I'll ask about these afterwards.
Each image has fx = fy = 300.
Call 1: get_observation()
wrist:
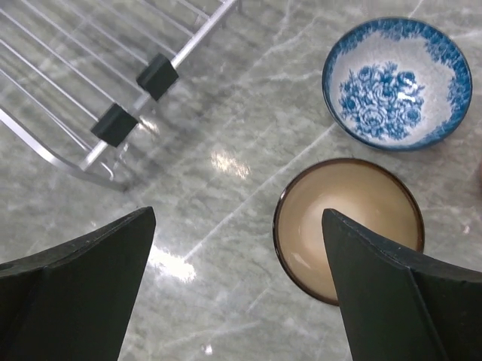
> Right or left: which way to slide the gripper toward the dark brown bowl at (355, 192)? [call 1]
Right
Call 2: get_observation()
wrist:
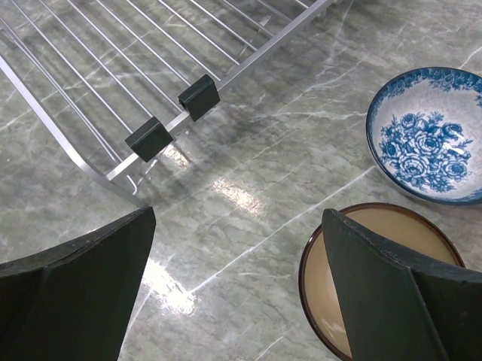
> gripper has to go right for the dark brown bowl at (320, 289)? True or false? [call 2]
True
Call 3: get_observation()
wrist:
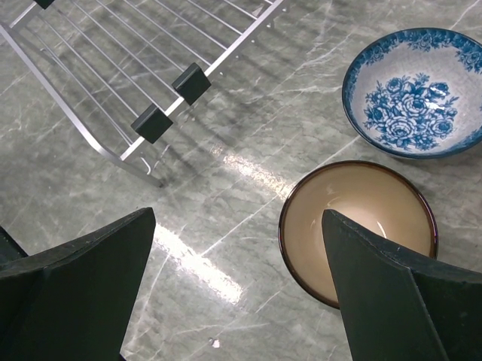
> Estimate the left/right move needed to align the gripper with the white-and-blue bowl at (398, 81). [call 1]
Right: 5.9 inches
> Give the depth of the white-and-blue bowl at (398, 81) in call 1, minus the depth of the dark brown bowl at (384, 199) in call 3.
1.8 inches
